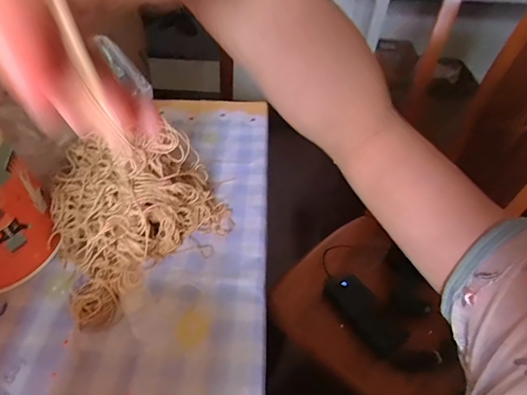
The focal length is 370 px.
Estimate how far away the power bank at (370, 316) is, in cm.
70.0
